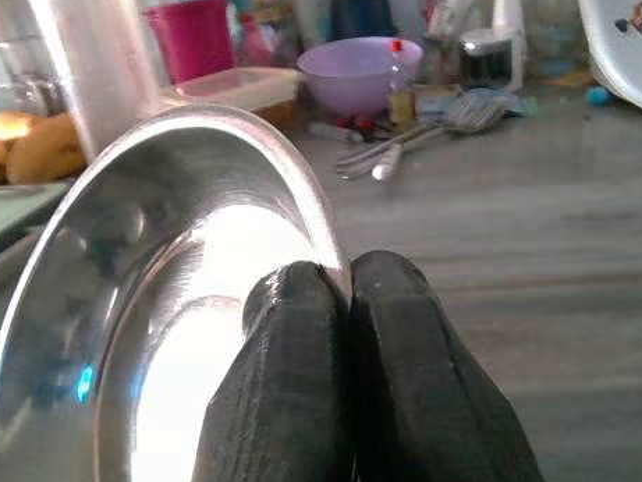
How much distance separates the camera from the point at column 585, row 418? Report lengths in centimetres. About 22.4 centimetres
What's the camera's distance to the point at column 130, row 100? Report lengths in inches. About 18.6 inches
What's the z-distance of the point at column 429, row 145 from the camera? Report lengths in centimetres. About 52.8 centimetres
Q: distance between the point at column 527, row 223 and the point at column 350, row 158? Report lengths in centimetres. About 19.9 centimetres
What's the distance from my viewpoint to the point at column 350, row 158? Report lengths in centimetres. About 52.6 centimetres
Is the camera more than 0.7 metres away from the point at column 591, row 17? Nope
